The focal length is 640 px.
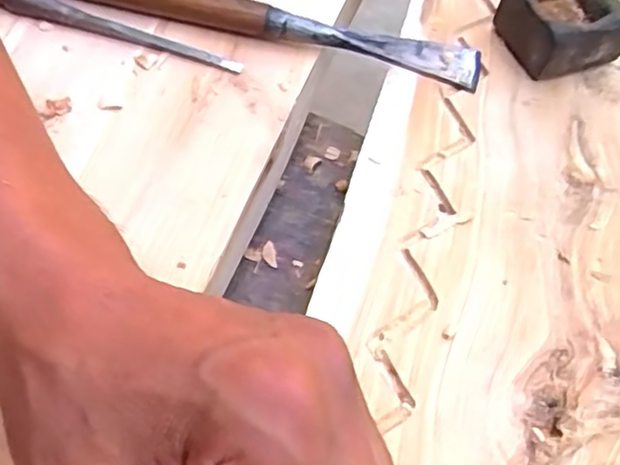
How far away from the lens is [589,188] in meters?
0.29

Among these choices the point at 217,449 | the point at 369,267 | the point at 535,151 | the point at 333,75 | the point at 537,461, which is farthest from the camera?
the point at 333,75

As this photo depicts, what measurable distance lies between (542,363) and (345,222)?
94 millimetres

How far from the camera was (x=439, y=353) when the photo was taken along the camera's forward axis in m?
0.24

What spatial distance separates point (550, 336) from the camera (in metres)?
0.25

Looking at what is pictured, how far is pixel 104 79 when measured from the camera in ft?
1.00

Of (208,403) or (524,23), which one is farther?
(524,23)

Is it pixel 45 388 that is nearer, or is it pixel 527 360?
pixel 45 388

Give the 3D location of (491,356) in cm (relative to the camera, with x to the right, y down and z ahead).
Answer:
(6.7, 4.6, 23.9)

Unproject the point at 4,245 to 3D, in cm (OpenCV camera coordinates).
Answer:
(-8.9, 0.4, 18.6)

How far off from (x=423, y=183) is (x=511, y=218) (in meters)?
0.04

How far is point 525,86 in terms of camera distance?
1.040 ft

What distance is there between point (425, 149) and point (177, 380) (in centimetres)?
17.9

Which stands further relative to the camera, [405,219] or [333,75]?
[333,75]

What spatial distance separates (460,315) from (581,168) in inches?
3.88

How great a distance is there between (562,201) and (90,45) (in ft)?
0.76

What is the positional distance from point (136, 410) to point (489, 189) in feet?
0.61

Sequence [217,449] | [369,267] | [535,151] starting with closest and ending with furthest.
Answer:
[217,449]
[369,267]
[535,151]

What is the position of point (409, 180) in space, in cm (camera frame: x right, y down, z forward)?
(4.3, -2.3, 28.2)

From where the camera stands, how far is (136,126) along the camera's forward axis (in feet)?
0.96

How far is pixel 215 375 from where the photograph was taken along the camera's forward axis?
0.493 feet

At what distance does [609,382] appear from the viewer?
0.24m

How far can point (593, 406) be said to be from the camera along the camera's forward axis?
0.23 meters
